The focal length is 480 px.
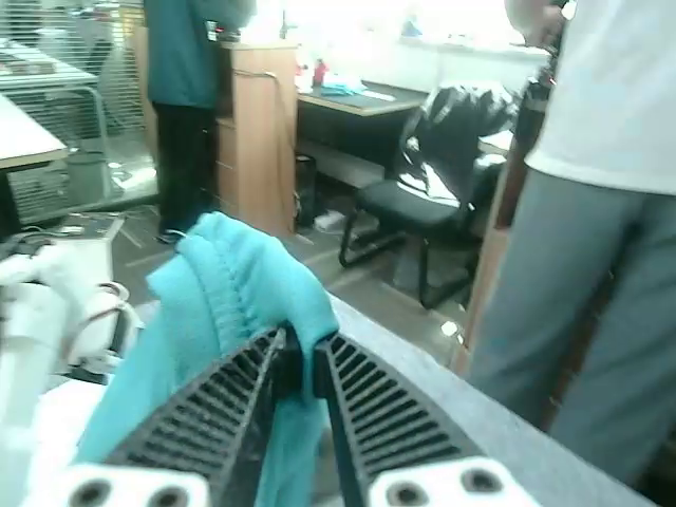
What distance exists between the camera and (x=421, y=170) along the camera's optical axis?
1861 mm

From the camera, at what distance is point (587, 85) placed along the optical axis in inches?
24.50

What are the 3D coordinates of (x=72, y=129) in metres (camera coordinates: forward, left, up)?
(2.471, 1.329, 0.610)

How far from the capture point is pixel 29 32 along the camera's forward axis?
2.233 meters

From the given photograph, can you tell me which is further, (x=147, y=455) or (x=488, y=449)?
(x=488, y=449)

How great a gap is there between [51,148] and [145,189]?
1431 millimetres

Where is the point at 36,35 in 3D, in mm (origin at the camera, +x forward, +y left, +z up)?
(2258, 1391, 1003)

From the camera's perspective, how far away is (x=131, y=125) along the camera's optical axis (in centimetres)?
270.6

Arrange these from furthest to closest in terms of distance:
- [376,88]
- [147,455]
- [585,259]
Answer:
[376,88] → [585,259] → [147,455]

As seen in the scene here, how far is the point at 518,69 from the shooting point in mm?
2172

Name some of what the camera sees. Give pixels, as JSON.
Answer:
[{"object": "teal shirt", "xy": [222, 284]}]

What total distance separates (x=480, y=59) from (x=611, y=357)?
6.054ft

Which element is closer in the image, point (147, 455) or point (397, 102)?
point (147, 455)

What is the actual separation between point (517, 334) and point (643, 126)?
14.69 inches

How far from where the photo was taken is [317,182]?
274.5 centimetres

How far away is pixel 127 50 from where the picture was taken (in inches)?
99.97

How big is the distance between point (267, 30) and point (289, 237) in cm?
93.3

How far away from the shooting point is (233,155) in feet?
6.609
